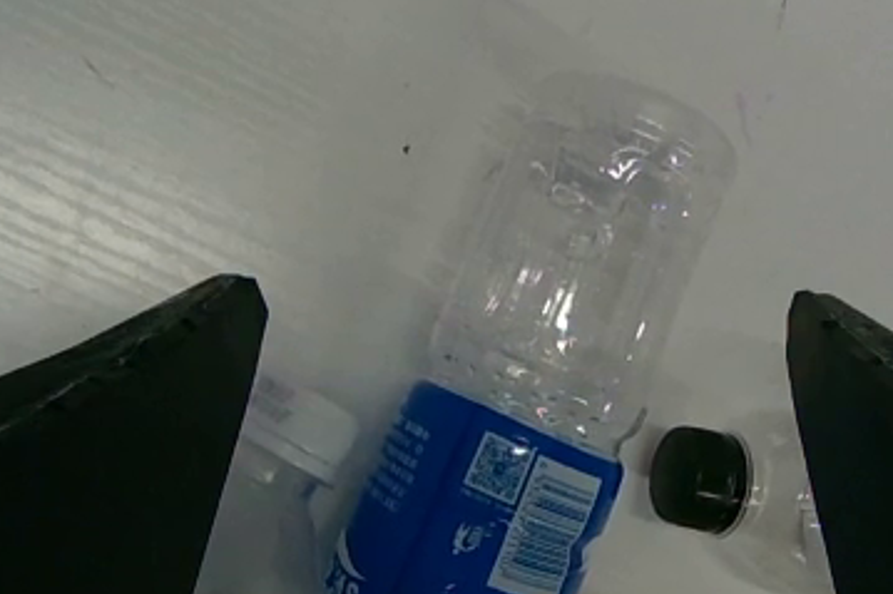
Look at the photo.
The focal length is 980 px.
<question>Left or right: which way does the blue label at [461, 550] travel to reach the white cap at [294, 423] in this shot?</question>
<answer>Left.</answer>
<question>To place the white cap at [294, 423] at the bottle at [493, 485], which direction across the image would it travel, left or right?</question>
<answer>Right.</answer>
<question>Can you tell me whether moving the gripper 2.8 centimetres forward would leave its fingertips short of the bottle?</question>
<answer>No.</answer>
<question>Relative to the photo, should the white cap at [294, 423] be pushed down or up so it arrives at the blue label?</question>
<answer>Down.</answer>
